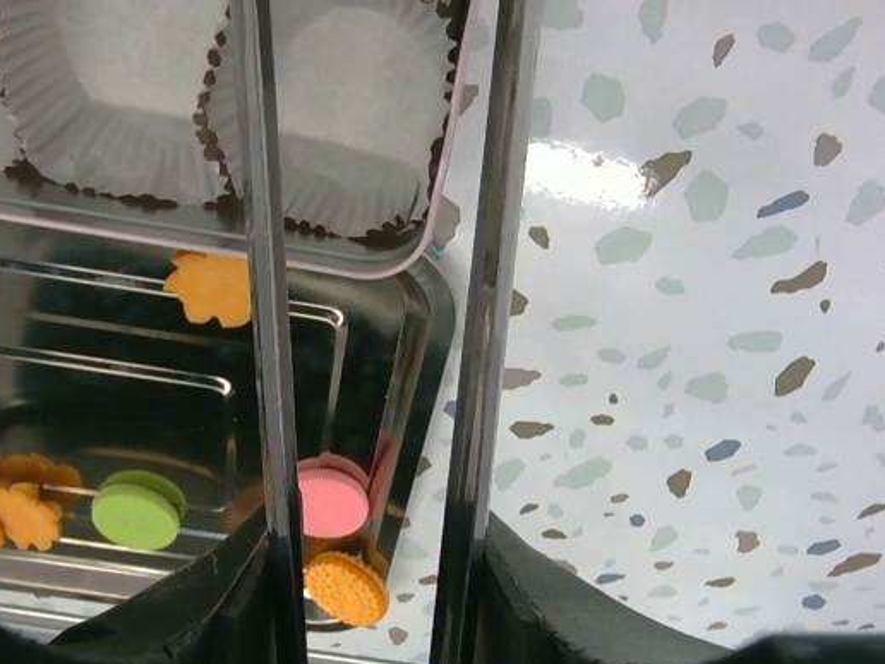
Q1. Compute the lateral displacement of the orange flower cookie at (x=343, y=584) from the center of the fingertips. (in centimetres) No need to be exact. Reply in plain English.
A1. Close to 2 cm to the left.

Q2. depth of the orange flower cookie at (x=343, y=584)
(in centimetres) No need to be exact. Reply in plain English.
A2. Roughly 36 cm from the viewpoint.

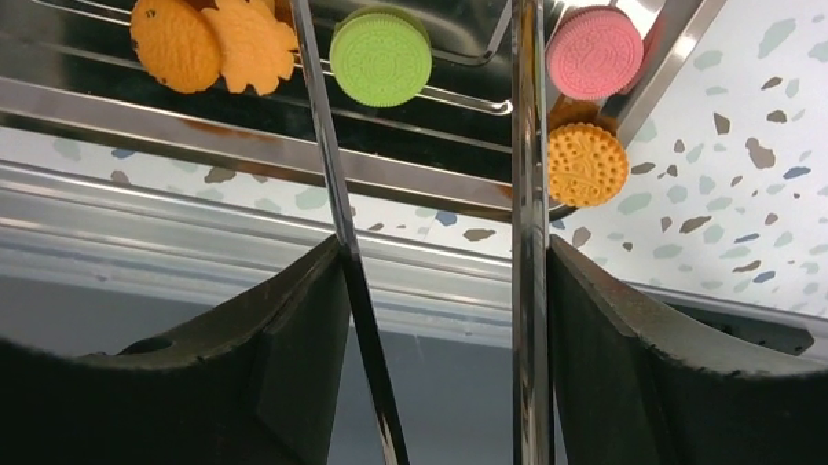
Q3. Compute the lateral displacement of the pink disc at (x=597, y=50) from the center of the fingertips. (in centimetres) No need to be exact. Reply in plain English.
A3. Close to 7 cm to the right.

Q4. depth of the pink disc at (x=597, y=50)
(in centimetres) No need to be exact. Reply in plain English.
A4. Roughly 25 cm from the viewpoint.

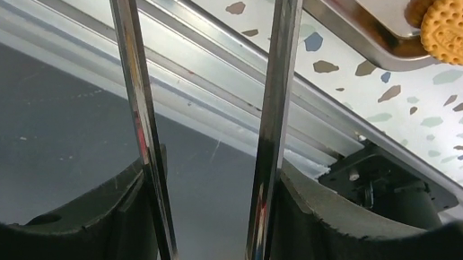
Q5. Compute the lateral displacement of the orange round cookie at (x=458, y=23) from the center of the fingertips. (in centimetres) No need to be exact. Reply in plain English.
A5. Close to 14 cm to the right.

Q6. depth of the orange round cookie at (x=458, y=23)
(in centimetres) No need to be exact. Reply in plain English.
A6. Roughly 20 cm from the viewpoint.

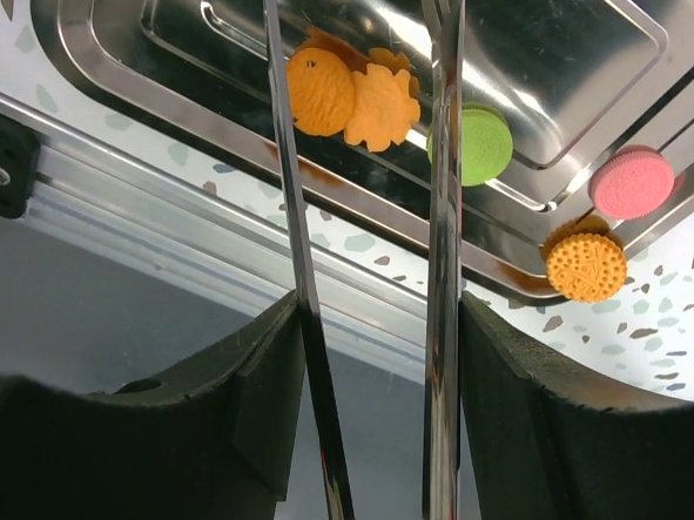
Q7. Compute the lateral displacement of the pink disc from the center of the fingertips. (in centimetres) No need to be exact. Reply in plain English.
A7. Close to 14 cm to the right.

Q8. depth of the pink disc
(in centimetres) No need to be exact. Reply in plain English.
A8. Roughly 26 cm from the viewpoint.

